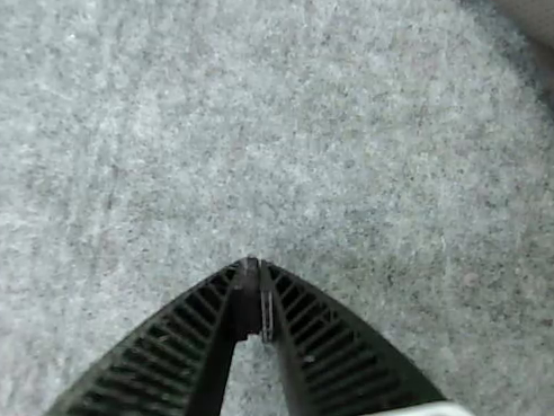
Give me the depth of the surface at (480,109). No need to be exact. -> 13 cm
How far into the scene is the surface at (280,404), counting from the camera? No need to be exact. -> 14 cm
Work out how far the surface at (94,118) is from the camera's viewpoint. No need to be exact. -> 15 cm
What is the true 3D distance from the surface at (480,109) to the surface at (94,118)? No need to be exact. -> 11 cm
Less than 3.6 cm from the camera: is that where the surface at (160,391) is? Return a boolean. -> false
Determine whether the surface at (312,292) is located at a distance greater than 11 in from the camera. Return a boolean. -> false
